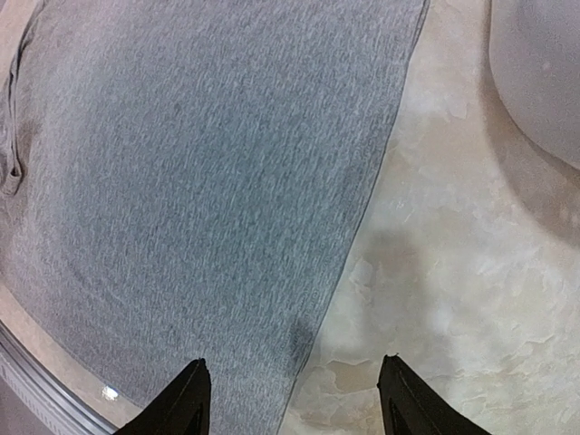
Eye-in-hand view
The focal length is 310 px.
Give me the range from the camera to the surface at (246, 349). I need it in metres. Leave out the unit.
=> 0.216
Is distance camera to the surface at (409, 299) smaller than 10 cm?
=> No.
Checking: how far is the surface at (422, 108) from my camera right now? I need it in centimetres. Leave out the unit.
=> 18.6
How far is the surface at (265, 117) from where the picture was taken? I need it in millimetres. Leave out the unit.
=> 209
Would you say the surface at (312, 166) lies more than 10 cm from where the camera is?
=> Yes.
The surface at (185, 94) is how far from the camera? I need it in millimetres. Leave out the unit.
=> 223
